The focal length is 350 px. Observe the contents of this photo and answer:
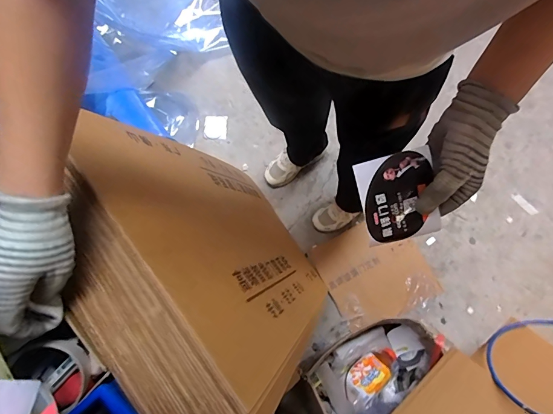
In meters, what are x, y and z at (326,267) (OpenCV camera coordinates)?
(0.177, 0.214, 1.237)

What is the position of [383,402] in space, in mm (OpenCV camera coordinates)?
(314, 573, 1026)

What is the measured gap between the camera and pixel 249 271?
2.016ft

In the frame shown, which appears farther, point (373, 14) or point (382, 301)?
point (382, 301)

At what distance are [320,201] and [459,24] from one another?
99.3cm

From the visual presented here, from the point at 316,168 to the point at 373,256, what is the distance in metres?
0.380

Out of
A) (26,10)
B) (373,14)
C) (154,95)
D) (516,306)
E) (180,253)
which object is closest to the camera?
(26,10)

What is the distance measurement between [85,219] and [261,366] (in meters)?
0.269

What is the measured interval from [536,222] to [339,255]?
28.06 inches

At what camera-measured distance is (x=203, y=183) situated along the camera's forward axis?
0.782m

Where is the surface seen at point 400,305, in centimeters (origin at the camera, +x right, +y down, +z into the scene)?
(42.2, 33.6, 118.8)

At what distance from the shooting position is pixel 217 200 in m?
0.798

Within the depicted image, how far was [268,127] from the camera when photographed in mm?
1370

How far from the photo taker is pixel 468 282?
1.210 m

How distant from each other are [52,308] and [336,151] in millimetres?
1103

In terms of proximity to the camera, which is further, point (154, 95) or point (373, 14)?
point (154, 95)

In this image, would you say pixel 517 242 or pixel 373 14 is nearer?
pixel 373 14

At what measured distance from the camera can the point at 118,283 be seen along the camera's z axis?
393 mm

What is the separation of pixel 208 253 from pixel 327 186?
0.823 metres

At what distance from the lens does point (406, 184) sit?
380 mm

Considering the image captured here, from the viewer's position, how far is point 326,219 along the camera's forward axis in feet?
4.012

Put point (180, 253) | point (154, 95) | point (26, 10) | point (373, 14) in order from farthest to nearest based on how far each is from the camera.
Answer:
point (154, 95)
point (180, 253)
point (373, 14)
point (26, 10)

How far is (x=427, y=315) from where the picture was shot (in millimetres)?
1187
